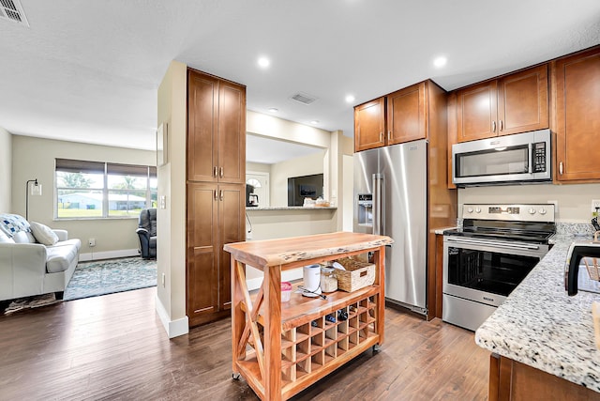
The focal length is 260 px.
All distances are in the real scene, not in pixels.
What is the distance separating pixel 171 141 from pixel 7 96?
2542 millimetres

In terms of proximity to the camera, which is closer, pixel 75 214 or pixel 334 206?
pixel 334 206

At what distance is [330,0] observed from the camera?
5.56 feet

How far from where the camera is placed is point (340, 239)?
2043 millimetres

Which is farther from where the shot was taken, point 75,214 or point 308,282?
point 75,214

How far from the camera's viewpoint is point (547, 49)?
2.21 m

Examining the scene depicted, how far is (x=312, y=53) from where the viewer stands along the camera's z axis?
7.61ft

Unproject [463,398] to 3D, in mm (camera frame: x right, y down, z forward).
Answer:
(1023, 1237, 1646)

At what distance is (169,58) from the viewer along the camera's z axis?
7.84 ft

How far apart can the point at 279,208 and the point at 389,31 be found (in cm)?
260

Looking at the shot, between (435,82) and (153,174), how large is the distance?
6.06 m

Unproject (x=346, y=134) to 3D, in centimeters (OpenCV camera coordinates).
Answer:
(86, -121, 487)

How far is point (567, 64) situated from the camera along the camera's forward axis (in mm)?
2289

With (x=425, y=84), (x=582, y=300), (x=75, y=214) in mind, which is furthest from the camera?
(x=75, y=214)

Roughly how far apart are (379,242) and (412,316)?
137 centimetres

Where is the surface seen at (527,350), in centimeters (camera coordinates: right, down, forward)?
(48, 32, 56)

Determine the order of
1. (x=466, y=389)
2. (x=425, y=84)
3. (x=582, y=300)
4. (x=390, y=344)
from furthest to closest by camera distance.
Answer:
1. (x=425, y=84)
2. (x=390, y=344)
3. (x=466, y=389)
4. (x=582, y=300)

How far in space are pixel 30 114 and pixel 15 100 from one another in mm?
530

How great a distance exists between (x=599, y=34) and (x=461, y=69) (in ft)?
2.95

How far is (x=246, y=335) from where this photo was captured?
1709 millimetres

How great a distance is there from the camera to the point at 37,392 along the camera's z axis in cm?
171

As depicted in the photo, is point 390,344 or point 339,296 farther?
point 390,344

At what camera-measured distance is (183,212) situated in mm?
2510
